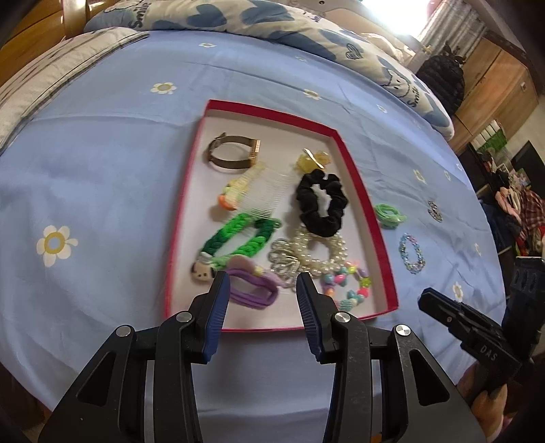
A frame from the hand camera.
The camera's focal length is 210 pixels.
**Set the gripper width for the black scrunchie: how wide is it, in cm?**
Side to side, the width of the black scrunchie is about 5.2 cm.

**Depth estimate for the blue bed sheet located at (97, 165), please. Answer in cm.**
The distance from the camera to the blue bed sheet is 17.9 cm.

